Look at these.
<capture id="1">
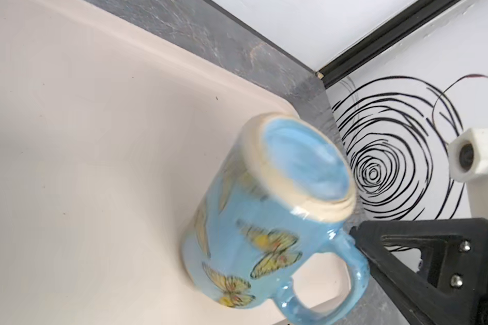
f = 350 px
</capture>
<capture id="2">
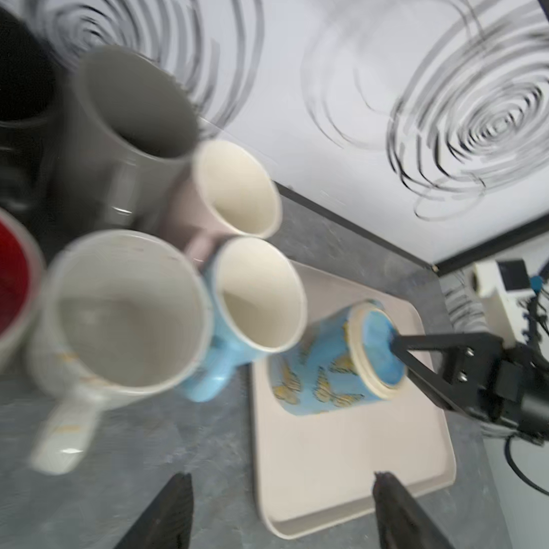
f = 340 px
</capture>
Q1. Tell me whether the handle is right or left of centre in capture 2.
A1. left

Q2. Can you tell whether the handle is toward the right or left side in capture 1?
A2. right

